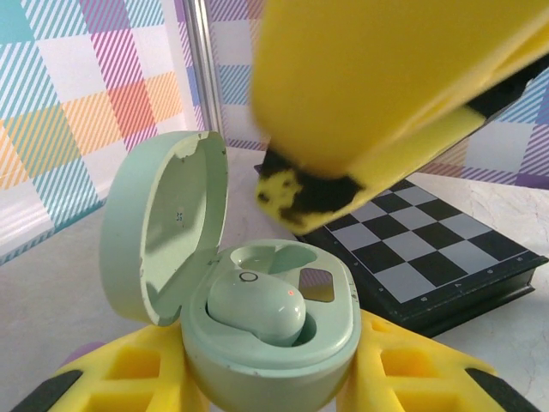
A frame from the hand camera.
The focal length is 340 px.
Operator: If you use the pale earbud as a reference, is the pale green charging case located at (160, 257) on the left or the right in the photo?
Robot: Left
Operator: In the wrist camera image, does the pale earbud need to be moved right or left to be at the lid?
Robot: Left
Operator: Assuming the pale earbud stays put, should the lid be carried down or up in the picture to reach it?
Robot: Down
